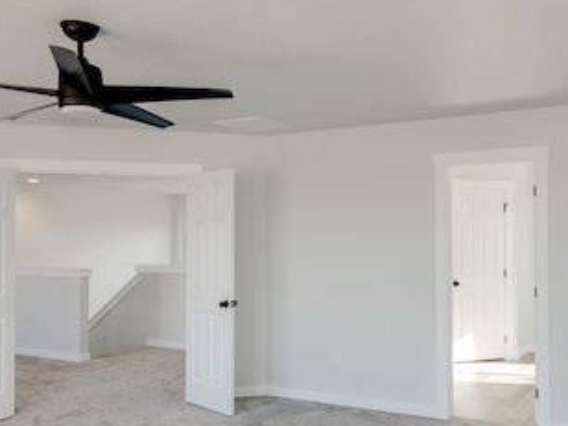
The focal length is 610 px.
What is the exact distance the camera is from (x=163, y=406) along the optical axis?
17.1 feet

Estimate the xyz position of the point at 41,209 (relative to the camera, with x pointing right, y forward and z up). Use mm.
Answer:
(-3564, 9629, 50)

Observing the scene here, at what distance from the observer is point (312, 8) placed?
2.49m

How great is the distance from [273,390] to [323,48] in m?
3.40

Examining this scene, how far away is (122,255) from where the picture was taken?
10.6 metres

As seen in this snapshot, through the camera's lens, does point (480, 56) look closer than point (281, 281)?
Yes

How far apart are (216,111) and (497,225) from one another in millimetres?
3738

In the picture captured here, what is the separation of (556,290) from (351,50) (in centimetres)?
237

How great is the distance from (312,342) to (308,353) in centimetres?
11

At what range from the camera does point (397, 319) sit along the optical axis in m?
4.85

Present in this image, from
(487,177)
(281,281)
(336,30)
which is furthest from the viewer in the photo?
(487,177)

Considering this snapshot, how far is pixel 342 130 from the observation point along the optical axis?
5.11 meters

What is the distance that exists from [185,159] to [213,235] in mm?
723

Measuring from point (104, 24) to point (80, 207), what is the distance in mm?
7675

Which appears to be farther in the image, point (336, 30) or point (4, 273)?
point (4, 273)

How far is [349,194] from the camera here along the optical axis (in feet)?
16.7

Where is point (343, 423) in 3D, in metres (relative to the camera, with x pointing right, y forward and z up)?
(0.46, 4.56, -1.58)

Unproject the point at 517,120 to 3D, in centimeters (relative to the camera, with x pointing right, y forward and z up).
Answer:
(172, 435, 68)

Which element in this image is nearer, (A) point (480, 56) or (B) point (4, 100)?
(A) point (480, 56)

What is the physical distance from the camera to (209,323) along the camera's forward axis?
17.0 ft

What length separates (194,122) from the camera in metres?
4.97

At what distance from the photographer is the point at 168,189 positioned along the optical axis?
30.0ft

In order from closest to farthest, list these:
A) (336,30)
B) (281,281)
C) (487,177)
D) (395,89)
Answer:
(336,30) → (395,89) → (281,281) → (487,177)
